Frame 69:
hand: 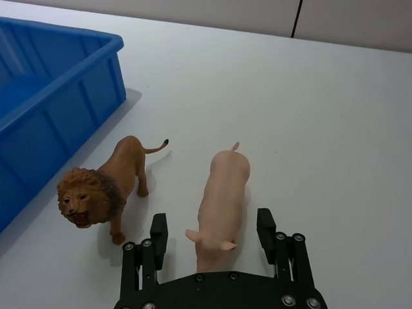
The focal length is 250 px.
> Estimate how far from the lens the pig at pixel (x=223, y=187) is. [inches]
Around 6.6 inches
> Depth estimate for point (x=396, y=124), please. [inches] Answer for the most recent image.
Around 11.0 inches
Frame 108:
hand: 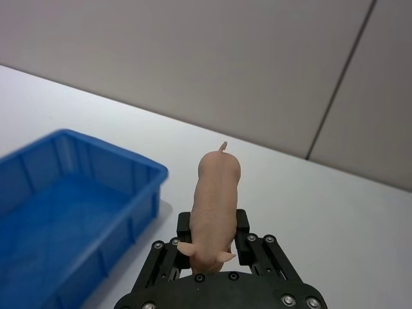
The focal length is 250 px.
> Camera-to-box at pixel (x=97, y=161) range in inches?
Around 13.9 inches
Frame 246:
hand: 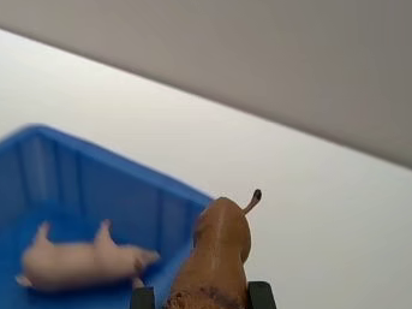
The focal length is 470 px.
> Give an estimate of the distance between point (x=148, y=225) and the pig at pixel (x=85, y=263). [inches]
Around 2.1 inches
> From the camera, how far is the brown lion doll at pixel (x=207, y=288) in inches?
Around 6.0 inches
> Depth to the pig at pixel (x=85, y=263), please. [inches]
Around 12.5 inches
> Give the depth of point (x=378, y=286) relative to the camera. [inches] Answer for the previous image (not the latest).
Around 11.5 inches
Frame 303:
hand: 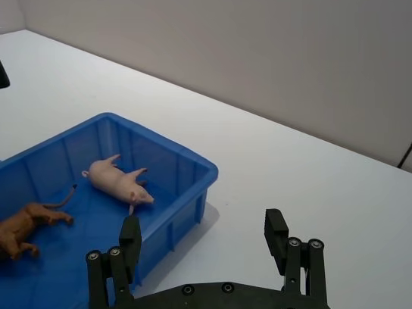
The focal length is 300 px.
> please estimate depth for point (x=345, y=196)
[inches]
Around 15.6 inches
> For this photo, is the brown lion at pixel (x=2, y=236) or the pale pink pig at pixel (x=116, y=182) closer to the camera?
The brown lion
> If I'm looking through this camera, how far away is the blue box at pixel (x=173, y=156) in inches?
Around 13.2 inches
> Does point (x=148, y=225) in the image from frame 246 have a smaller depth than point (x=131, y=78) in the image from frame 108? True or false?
True
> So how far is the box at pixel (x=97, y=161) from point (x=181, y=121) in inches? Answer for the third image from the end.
Around 9.7 inches
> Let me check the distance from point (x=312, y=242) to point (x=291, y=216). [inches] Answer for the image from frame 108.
Around 1.8 inches
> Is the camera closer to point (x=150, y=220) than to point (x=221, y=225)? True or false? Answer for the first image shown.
False
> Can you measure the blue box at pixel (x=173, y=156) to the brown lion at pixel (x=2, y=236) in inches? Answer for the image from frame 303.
Around 7.2 inches
